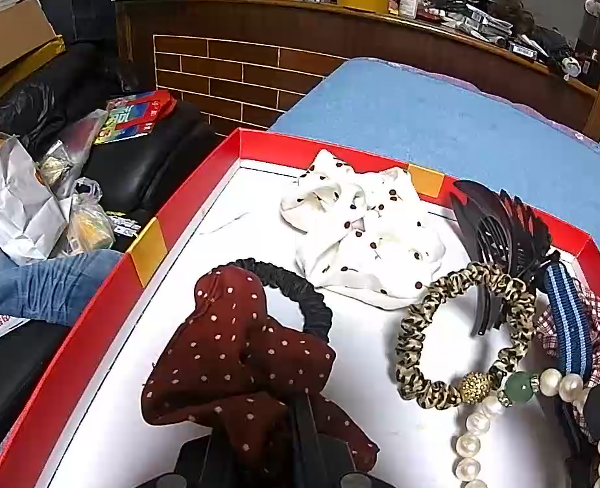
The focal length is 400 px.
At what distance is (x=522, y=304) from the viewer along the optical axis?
0.144 m

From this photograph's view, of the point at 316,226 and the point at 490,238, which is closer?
the point at 316,226

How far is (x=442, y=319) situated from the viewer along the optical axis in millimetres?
181

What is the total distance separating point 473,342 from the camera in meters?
0.173

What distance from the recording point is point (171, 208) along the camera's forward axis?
18.3cm

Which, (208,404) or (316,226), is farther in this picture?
(316,226)

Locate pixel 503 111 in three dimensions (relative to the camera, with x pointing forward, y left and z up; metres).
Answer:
(0.543, -0.317, 0.216)

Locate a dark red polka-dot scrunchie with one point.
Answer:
(231, 363)

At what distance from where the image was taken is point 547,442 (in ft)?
0.441

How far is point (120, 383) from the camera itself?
135 mm

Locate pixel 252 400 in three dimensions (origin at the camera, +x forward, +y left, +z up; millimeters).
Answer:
(99, 12, -41)

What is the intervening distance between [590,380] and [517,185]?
0.255 meters

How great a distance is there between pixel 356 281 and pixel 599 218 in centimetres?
34.2

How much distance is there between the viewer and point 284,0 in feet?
2.430

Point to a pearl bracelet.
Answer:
[473,454]

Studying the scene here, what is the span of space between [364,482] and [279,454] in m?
0.027

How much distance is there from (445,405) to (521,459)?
44 millimetres

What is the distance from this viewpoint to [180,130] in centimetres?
88.8

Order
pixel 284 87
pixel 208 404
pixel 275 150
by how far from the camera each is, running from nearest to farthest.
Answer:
pixel 208 404, pixel 275 150, pixel 284 87

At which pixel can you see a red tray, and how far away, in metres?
(115, 312), 0.143 metres
